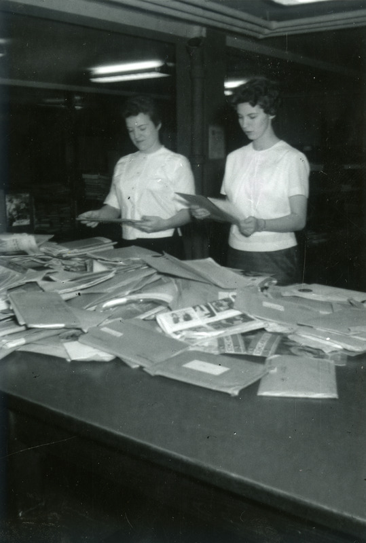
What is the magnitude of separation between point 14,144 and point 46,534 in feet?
11.6

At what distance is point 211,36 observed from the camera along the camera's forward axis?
4.80 m

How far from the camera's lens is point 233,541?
1.18m

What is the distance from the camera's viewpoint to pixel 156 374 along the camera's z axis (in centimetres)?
116

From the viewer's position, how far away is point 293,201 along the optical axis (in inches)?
92.4

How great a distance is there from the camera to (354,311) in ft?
4.84

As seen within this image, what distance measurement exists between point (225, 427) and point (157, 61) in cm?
448

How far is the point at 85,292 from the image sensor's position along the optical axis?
1.63 metres

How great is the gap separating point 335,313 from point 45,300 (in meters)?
0.85

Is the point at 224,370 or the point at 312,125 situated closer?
the point at 224,370

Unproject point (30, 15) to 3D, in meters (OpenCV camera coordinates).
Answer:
(-1.09, -1.83, 3.63)

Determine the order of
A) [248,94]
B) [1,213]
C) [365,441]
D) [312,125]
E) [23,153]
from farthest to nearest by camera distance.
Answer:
[312,125], [23,153], [1,213], [248,94], [365,441]

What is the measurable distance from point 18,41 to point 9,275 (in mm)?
2881

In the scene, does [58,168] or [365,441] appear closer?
[365,441]

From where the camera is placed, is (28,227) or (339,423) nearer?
(339,423)

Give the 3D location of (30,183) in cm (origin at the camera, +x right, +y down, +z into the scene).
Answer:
(-130, -75, 431)

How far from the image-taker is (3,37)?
12.7 feet

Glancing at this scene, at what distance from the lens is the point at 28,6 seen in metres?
3.52

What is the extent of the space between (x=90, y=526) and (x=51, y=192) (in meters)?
3.43

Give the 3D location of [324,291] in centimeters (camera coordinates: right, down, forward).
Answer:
(49, 7, 178)

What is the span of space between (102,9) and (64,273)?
302 centimetres

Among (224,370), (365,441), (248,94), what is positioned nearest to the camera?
(365,441)

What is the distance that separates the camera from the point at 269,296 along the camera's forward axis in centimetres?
162
